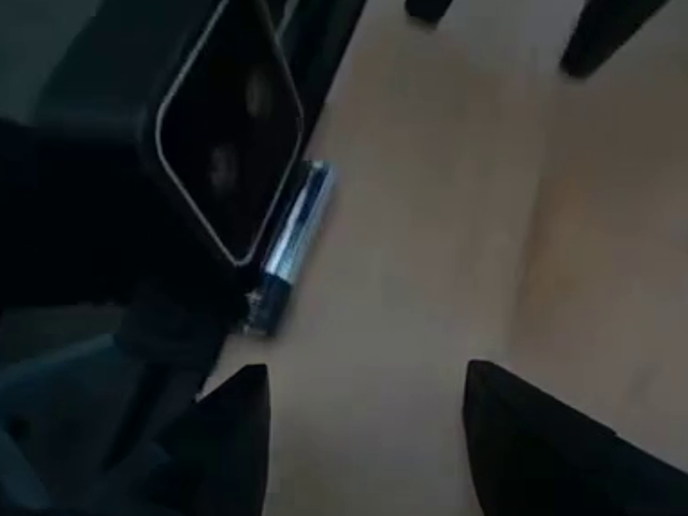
If you stretched a string from point [284, 455] straight to point [539, 401], how long would it be? In cm, please.
5.0 centimetres
Tell me how far into the scene point [591, 177] sits, measured from the camera. In cm, please.
13.5 centimetres
hey which is further back, point [102, 76] or point [634, 156]
point [634, 156]
How far off is point [591, 177] from point [102, 76]? In cm, please.
10.3 centimetres
